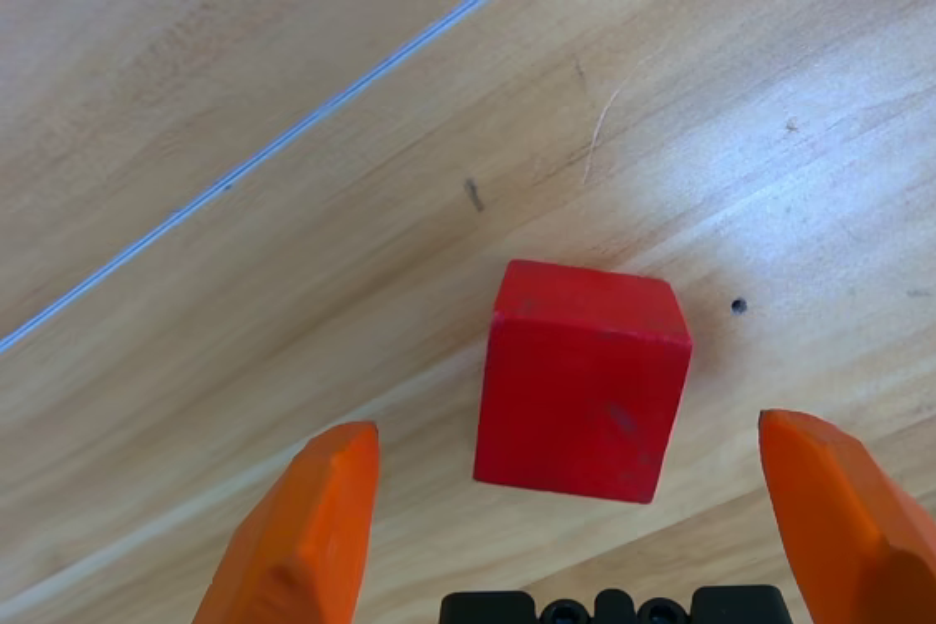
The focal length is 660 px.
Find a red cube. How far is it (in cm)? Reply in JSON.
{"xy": [580, 380], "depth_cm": 13.0}
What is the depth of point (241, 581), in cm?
9.0
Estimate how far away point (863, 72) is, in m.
0.14
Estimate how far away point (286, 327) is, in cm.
17.2
